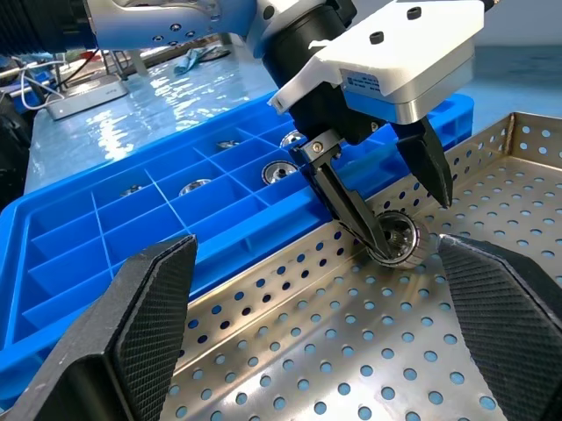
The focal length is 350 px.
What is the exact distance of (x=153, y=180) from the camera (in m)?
0.346

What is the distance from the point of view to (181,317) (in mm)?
89

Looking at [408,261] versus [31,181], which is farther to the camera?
[31,181]

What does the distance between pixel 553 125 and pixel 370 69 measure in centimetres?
22.4

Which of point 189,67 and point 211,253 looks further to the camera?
point 189,67

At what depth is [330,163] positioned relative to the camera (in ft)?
0.649

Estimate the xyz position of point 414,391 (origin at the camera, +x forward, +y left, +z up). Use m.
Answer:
(0.164, -0.067, -0.087)

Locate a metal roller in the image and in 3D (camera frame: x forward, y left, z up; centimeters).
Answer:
(397, 237), at (22.3, -7.9, -1.8)

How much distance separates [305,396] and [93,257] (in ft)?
0.645

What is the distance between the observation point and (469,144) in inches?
10.55

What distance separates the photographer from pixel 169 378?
3.14 inches

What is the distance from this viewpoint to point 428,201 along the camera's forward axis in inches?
10.63

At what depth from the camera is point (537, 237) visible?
0.220 metres

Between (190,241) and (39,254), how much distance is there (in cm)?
26.8

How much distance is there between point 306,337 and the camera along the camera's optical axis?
0.204m

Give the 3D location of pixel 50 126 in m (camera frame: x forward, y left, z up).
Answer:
(0.926, 0.604, 0.224)

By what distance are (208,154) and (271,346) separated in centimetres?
25.5

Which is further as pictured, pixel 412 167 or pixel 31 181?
pixel 31 181
